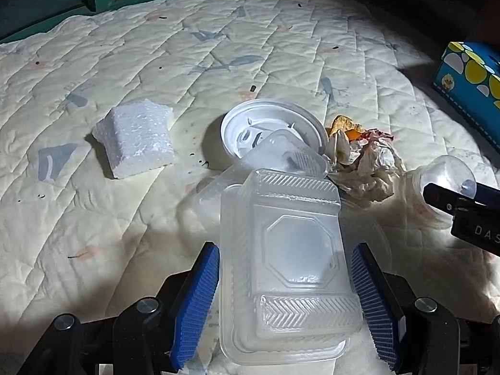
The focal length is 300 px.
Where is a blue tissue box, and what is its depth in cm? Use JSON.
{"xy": [475, 78], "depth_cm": 33.3}
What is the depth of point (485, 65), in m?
0.324
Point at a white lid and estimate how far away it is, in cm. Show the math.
Position in the image: (250, 122)
Endpoints: (220, 129), (322, 124)
Apparent size = sqrt((322 - 220)^2 + (129 - 124)^2) = 102 px
Actual size ≈ 9.7 cm
Distance = focal length * actual size / apparent size = 300 * 9.7 / 102 = 28.5 cm
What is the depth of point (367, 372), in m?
0.162
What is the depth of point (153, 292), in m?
0.176
